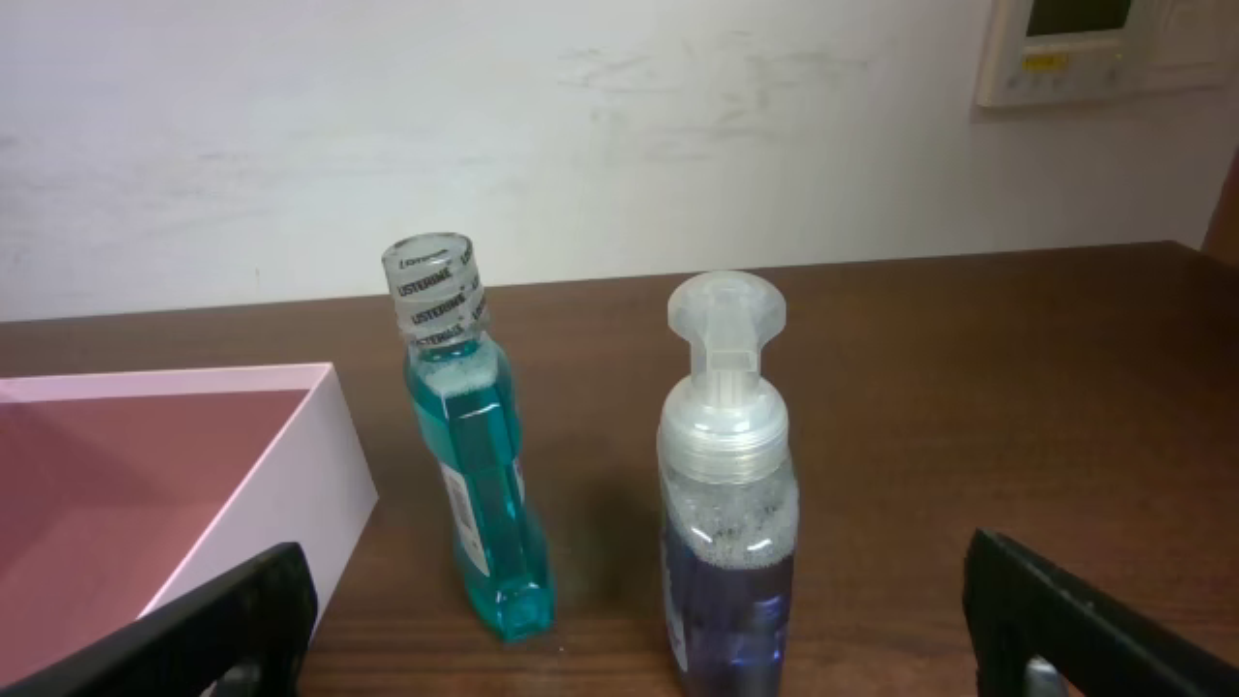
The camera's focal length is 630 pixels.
<question>Before the grasp: does the teal bottle fit within a 0.01 m grip aperture? Write 1 for yes and 0 for no.</question>
<answer>0</answer>
<question>What distance separates the teal bottle from the camera? A rough figure will do. Reply in plain English.</question>
<answer>Approximately 0.22 m.</answer>
